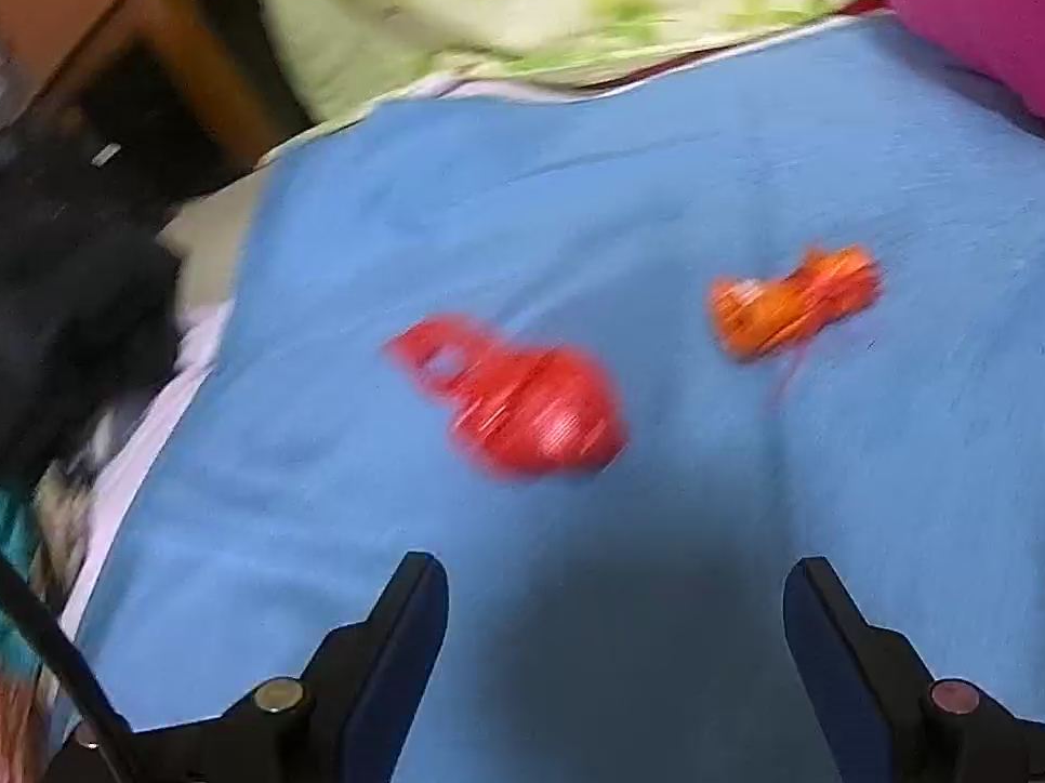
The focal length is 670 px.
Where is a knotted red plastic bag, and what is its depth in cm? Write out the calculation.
Position in the image: (534, 408)
Edge pixels: (487, 464), (520, 348)
Size in the image = √((520 - 487)² + (464 - 348)²) = 121 px
True size ≈ 5.0 cm
Distance from the camera = focal length × true size / size in the image = 670 × 5.0 / 121 = 27.7 cm
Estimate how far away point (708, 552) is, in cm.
22.8
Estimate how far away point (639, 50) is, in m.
0.65
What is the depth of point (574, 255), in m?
0.41
